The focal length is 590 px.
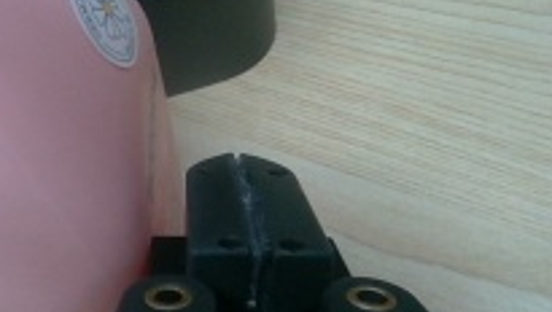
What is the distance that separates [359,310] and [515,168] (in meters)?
0.112

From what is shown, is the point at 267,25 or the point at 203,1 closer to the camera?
the point at 203,1

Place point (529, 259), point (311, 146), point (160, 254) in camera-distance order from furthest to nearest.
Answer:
point (311, 146) → point (529, 259) → point (160, 254)

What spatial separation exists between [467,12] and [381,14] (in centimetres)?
2.7

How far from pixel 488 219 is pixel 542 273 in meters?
0.018

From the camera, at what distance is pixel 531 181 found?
0.547ft

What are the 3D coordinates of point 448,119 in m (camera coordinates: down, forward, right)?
(-0.010, 0.179, 0.048)

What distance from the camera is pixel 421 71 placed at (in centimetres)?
19.1

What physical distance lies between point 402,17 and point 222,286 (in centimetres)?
15.0

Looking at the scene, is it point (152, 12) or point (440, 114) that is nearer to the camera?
point (152, 12)

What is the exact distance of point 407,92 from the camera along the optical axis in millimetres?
186

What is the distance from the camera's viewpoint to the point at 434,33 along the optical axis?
20.0 cm

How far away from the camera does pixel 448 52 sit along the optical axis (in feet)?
0.641

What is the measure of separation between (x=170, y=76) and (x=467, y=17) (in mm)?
99

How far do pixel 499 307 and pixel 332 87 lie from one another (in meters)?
0.078

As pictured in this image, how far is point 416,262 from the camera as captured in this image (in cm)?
15.2

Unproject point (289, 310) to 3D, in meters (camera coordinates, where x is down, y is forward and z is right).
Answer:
(0.021, 0.079, 0.002)

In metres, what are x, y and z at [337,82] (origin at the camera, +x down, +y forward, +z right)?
(-0.023, 0.188, 0.018)

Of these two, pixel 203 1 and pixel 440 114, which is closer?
pixel 203 1

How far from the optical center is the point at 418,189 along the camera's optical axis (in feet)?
0.542

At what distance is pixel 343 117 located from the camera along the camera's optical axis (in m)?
0.180

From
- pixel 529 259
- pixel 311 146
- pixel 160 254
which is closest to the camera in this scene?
pixel 160 254

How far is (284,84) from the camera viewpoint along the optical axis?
18.8 cm
